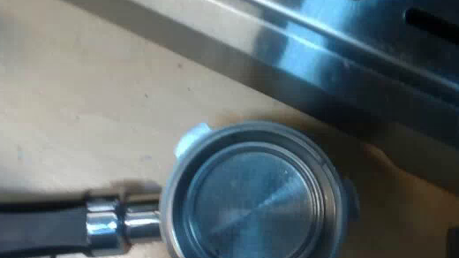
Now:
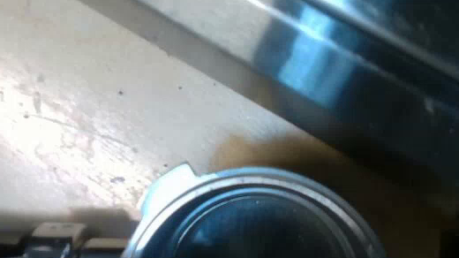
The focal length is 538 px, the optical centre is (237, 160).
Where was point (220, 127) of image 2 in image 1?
[217, 114]
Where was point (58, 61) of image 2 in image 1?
[100, 78]
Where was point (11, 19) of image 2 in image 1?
[65, 51]
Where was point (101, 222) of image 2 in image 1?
[135, 190]
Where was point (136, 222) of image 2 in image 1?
[160, 188]
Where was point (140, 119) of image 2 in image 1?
[160, 114]
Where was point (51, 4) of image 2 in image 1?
[94, 40]
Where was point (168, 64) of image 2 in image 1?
[178, 74]
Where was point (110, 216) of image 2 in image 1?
[141, 184]
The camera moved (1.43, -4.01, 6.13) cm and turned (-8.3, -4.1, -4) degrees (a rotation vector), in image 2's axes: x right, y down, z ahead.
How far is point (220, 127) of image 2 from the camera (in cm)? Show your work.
In image 1: (217, 114)
Lens distortion: small
Corrected for the turn = (217, 114) rotated by (8.3, 4.1, 4) degrees = (262, 34)
Shift in y = 34 - 127 = -93 px
Pixels from centre = 34 - 160 = -126 px
Depth = (focal length * move down - pixels from centre * move ahead) / shift = (538 * (-4.01) - (-126) * 6.13) / (-93) = (-2157.38 - (-772.38)) / (-93) = -1385 / (-93) = 14.9 cm
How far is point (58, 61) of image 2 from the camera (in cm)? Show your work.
In image 1: (100, 78)
Lens distortion: small
Corrected for the turn = (100, 78) rotated by (8.3, 4.1, 4) degrees = (145, -11)
Shift in x = 145 - 58 = 87 px
Pixels from centre = 145 - 237 = -92 px
Depth = (focal length * move right - pixels from centre * move ahead) / shift = (538 * 1.43 - (-92) * 6.13) / 87 = (769.34 - (-563.96)) / 87 = 1333.3 / 87 = 15.3 cm
